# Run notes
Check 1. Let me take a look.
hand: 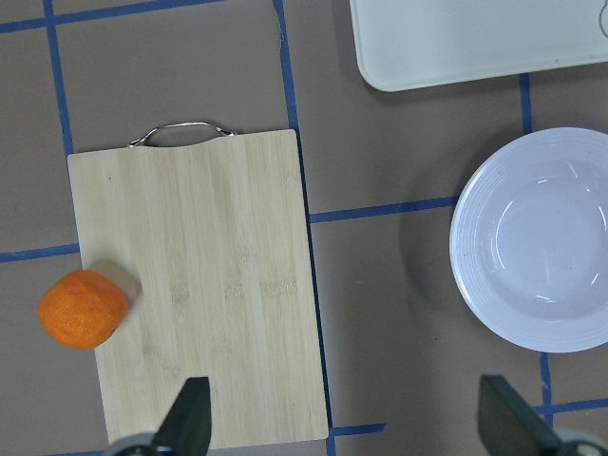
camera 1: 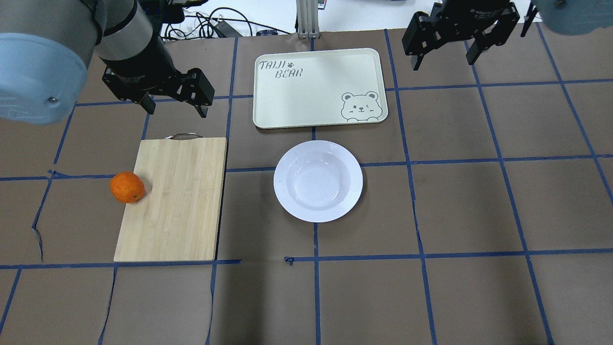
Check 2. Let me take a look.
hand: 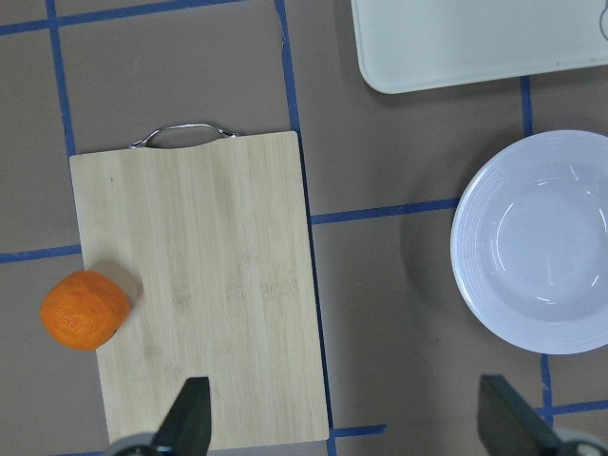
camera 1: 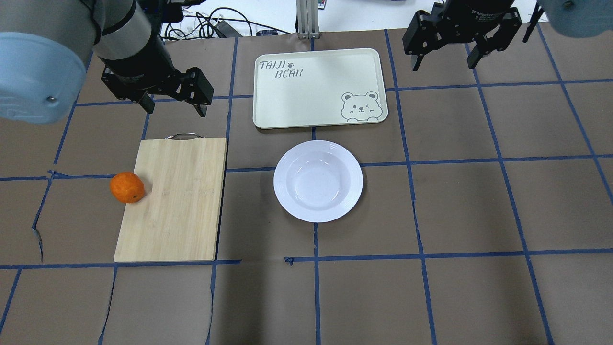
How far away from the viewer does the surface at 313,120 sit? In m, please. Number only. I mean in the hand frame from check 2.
0.464
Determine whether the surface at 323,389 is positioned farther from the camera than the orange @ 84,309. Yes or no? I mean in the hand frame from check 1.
yes
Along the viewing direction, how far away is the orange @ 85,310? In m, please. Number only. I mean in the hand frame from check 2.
0.416
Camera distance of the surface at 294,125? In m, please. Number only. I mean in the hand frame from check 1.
0.463
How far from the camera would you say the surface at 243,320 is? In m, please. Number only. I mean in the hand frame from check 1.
0.477
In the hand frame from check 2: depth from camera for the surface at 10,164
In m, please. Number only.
0.479
